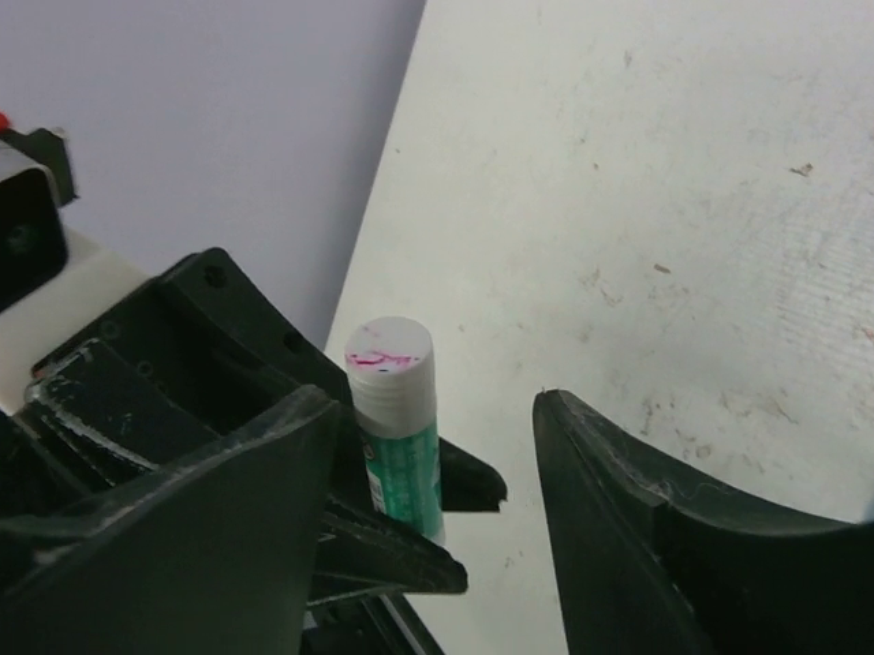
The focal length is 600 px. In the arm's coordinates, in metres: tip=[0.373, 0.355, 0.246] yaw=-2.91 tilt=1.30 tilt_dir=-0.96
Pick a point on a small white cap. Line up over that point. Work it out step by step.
Small white cap: pixel (391, 341)
Where the gripper would land: (432, 399)
Error right in the image: about 0.008 m (as if seen from straight overhead; perspective puts the point's pixel left of the landing spot)
Error up in the image: about 0.011 m
Image right, in the arm's axes = (cos(yaw), sin(yaw)) = (cos(-2.91), sin(-2.91)) = (-0.973, -0.230)
Image up, in the arm's axes = (-sin(yaw), cos(yaw)) = (0.230, -0.973)
Move = error right * image right + error up * image up = 0.008 * (-0.973, -0.230) + 0.011 * (0.230, -0.973) = (-0.005, -0.013) m
Goal = tip + move = (0.373, 0.355) + (-0.005, -0.013) = (0.368, 0.342) m
Length of the move = sqrt((-0.005)^2 + (-0.013)^2) = 0.014 m
Lined up before moving (within 0.02 m)? 0.014 < 0.02, so yes
